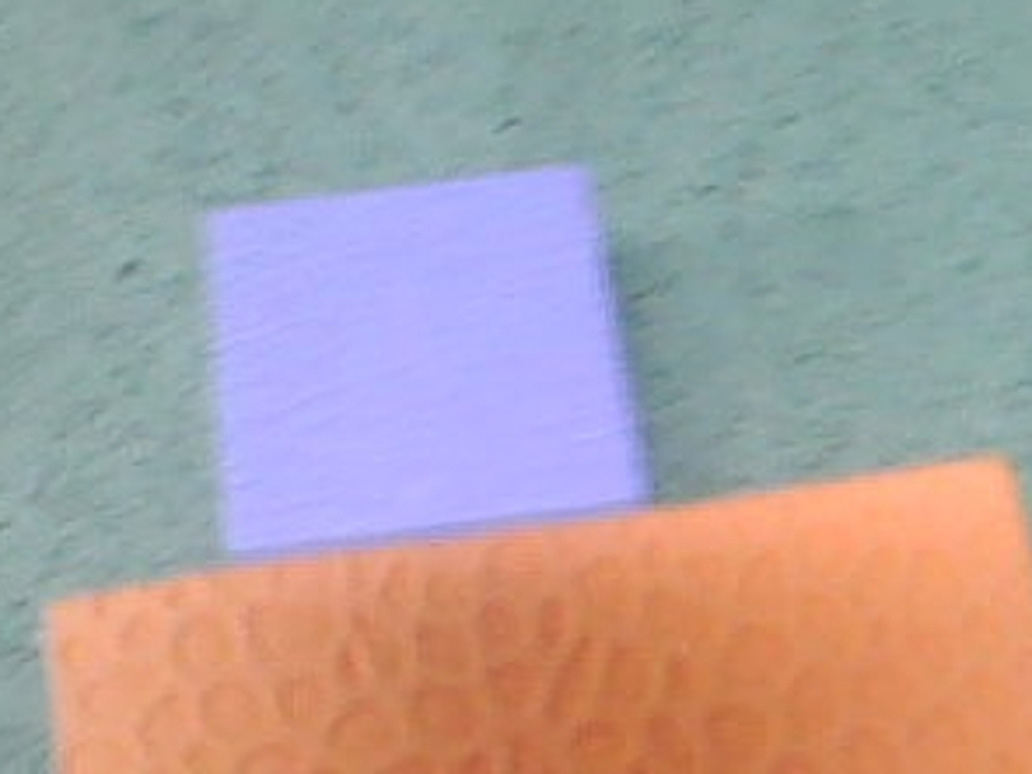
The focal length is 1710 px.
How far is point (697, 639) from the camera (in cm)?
9.9
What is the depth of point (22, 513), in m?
0.308
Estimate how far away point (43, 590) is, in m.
0.301
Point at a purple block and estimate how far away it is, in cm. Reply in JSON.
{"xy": [425, 376], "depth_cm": 24.9}
